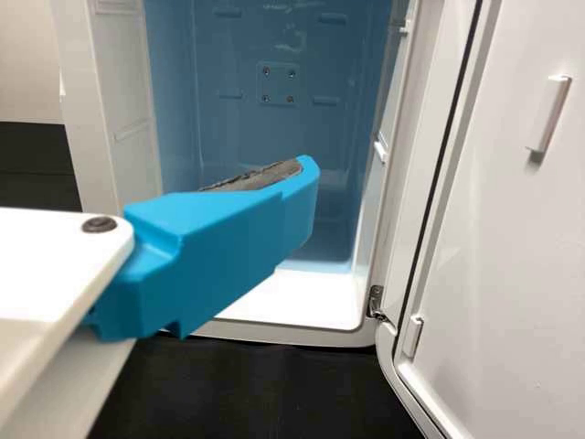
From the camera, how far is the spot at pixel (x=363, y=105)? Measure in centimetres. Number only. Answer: 46
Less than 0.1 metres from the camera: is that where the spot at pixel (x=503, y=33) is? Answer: no
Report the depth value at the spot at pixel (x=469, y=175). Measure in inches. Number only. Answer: 9
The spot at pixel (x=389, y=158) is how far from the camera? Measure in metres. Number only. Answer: 0.29
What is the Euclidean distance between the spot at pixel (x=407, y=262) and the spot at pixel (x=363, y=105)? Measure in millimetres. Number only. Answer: 237
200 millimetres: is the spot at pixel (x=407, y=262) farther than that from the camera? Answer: yes
